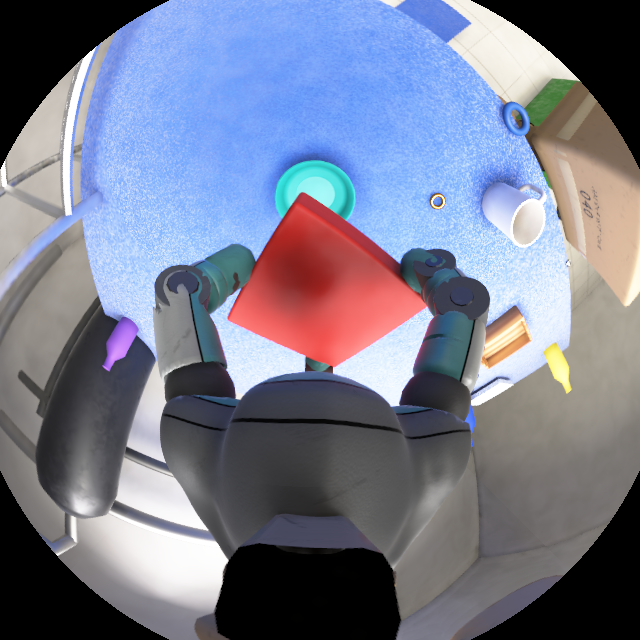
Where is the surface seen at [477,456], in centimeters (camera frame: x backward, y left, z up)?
(-198.9, -223.2, -193.5)

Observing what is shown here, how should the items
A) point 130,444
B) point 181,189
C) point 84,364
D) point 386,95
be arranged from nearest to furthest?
point 386,95
point 181,189
point 84,364
point 130,444

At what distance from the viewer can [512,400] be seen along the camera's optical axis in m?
1.913

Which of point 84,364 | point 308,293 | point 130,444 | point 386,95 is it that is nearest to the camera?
point 308,293

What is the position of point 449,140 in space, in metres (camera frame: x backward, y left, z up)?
(-0.204, -0.203, 0.282)

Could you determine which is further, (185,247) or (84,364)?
(84,364)

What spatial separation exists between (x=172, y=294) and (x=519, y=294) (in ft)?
2.366

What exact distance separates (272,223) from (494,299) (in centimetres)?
57.9

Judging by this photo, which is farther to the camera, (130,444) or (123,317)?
(130,444)

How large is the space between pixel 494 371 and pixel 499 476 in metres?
2.502

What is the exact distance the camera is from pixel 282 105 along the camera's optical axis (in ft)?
0.624

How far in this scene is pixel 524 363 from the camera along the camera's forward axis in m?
0.726

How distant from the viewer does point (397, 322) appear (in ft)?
0.391

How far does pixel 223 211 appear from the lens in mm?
321

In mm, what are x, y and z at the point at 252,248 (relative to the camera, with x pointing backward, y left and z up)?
(-382, 130, 138)

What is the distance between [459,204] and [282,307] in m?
0.377

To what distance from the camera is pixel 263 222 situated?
0.342 metres

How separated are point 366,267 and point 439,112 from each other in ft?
1.107

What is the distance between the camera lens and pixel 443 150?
8.67 inches

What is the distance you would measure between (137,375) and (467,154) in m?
1.164

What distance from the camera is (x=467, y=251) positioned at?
354 mm

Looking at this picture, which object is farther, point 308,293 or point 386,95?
point 386,95

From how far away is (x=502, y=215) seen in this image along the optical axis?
0.223 meters
